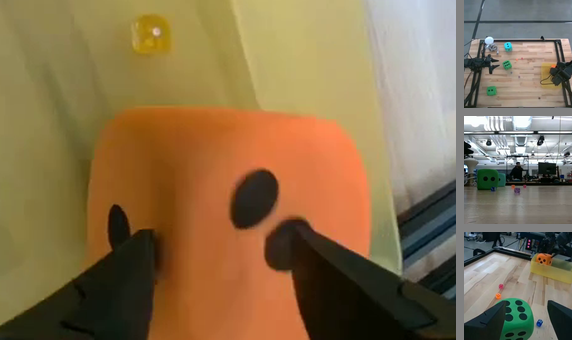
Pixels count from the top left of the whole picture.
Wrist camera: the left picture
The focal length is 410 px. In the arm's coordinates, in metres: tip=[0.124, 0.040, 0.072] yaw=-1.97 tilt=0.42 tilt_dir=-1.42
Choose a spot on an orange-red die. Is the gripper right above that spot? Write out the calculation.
Orange-red die: at (225, 230)
Going straight down, the gripper lands at: (233, 251)
Gap right in the image ≈ -0.003 m
Gap up in the image ≈ 0.006 m
Image right, in the arm's axes = (cos(yaw), sin(yaw)) = (cos(-1.97), sin(-1.97)) = (-0.389, -0.921)
Image up, in the arm's axes = (-sin(yaw), cos(yaw)) = (0.921, -0.389)
Move = gap right × image right + gap up × image up = -0.003 × (-0.389, -0.921) + 0.006 × (0.921, -0.389) = (0.007, 0.000) m
New position = tip + move = (0.124, 0.040) + (0.007, 0.000) = (0.131, 0.040) m
Distance to move = √(0.007² + 0.000²) = 0.007 m
Lined up (within 0.02 m)? 0.007 < 0.02, so yes
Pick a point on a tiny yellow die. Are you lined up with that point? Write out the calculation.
Tiny yellow die: at (152, 34)
Going straight down, the gripper lands at: (233, 251)
Gap right in the image ≈ 0.001 m
Gap up in the image ≈ 0.071 m
Image right, in the arm's axes = (cos(yaw), sin(yaw)) = (cos(-1.97), sin(-1.97)) = (-0.389, -0.921)
Image up, in the arm's axes = (-sin(yaw), cos(yaw)) = (0.921, -0.389)
Move = gap right × image right + gap up × image up = 0.001 × (-0.389, -0.921) + 0.071 × (0.921, -0.389) = (0.065, -0.029) m
New position = tip + move = (0.124, 0.040) + (0.065, -0.029) = (0.189, 0.011) m
Distance to move = √(0.065² + (-0.029)²) = 0.071 m
Lined up (within 0.02 m)? 0.071 ≥ 0.02, so no
